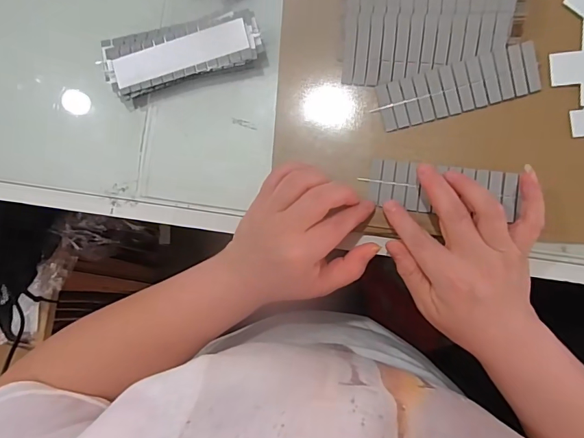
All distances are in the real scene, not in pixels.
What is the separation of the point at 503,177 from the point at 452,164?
40 millimetres

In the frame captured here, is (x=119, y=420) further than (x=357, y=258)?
No

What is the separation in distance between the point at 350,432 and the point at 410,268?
129mm

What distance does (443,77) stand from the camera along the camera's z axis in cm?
34.4

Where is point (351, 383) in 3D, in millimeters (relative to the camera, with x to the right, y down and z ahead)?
(41, 111, 293)

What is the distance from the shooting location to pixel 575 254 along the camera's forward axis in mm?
336

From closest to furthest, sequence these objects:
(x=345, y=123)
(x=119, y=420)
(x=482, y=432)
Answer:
(x=119, y=420)
(x=482, y=432)
(x=345, y=123)

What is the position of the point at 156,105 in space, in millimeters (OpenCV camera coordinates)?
(-123, -104, 387)

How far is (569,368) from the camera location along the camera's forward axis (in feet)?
1.05

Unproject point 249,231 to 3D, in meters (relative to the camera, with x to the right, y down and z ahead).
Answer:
(-0.034, 0.009, 0.346)

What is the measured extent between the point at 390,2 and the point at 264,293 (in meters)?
0.25

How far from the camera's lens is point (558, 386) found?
1.033 ft

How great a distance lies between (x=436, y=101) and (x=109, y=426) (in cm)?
32.5

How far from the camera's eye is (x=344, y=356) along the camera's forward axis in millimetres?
341

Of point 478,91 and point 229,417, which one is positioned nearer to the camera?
point 229,417

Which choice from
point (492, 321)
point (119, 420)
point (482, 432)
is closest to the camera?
point (119, 420)

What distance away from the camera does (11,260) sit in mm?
618

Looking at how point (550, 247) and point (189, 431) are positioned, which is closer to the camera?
point (189, 431)

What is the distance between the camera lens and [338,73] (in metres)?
0.36

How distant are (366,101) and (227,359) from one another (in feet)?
0.76

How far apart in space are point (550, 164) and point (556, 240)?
0.197 feet

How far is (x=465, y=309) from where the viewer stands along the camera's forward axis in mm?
312

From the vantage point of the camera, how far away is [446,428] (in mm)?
276
